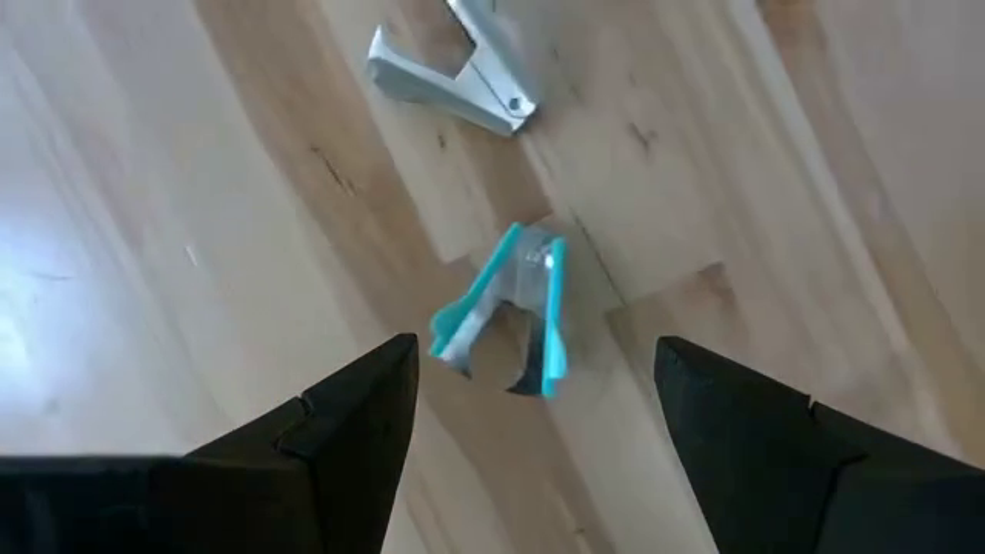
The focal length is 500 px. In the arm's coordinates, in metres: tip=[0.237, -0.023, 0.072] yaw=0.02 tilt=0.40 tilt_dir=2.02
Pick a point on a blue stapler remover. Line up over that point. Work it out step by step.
Blue stapler remover: at (520, 276)
Going straight down, the gripper lands at: (555, 344)
Offset right in the picture ~ -0.013 m
Offset up in the picture ~ 0.022 m
Picture right, in the arm's axes = (cos(yaw), sin(yaw)) = (cos(0.02), sin(0.02)) = (1.000, 0.020)
Picture up, in the arm's axes = (-sin(yaw), cos(yaw)) = (-0.020, 1.000)
Move = offset right * picture right + offset up * picture up = -0.013 * (1.000, 0.020) + 0.022 * (-0.020, 1.000) = (-0.013, 0.022) m
New position = tip + move = (0.237, -0.023) + (-0.013, 0.022) = (0.224, -0.001) m
Distance to move = sqrt((-0.013)**2 + 0.022**2) = 0.026 m
Lined up already (within 0.02 m)? 0.026 >= 0.02, so no
